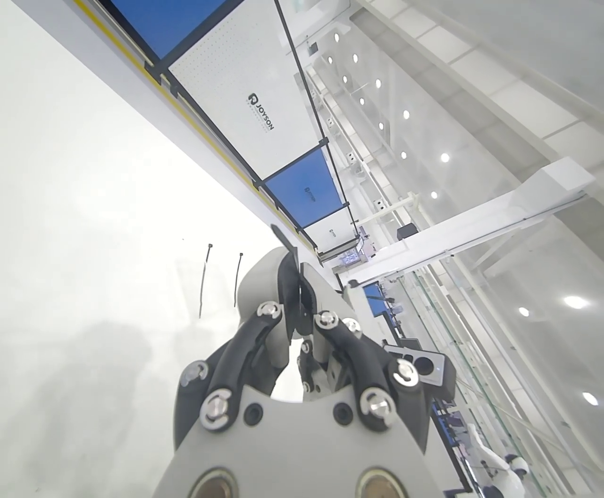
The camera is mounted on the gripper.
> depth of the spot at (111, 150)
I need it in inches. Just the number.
9.7
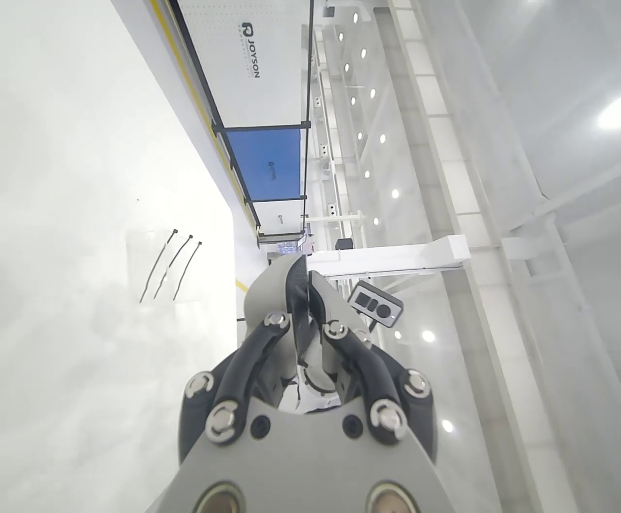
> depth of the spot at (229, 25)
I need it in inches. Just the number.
43.5
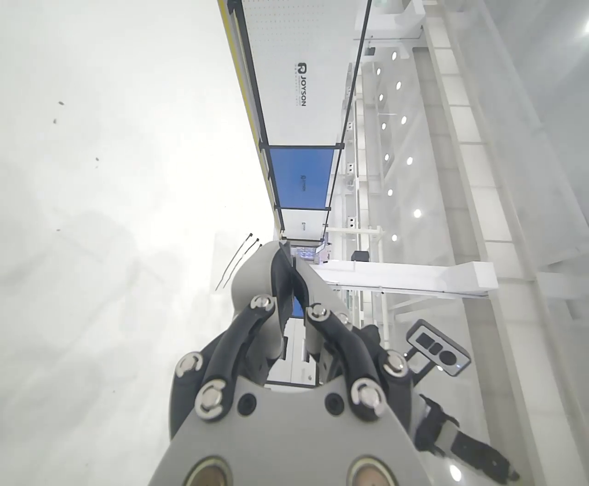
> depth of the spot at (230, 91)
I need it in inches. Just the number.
11.9
